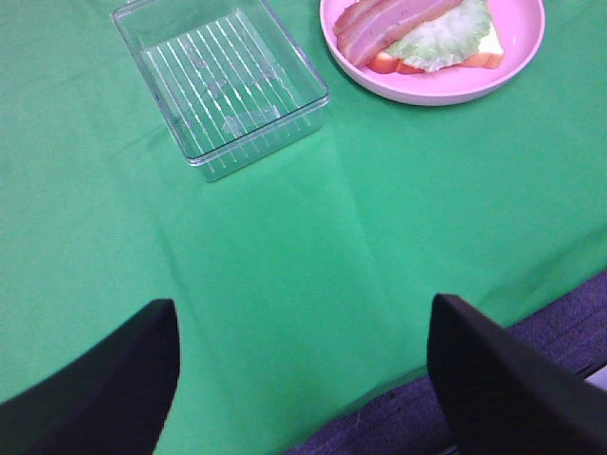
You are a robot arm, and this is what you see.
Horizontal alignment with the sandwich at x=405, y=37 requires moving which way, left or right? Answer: right
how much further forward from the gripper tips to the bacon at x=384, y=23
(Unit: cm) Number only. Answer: 37.0
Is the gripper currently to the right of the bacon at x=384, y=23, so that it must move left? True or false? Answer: false
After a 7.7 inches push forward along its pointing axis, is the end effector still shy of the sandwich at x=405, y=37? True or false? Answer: true
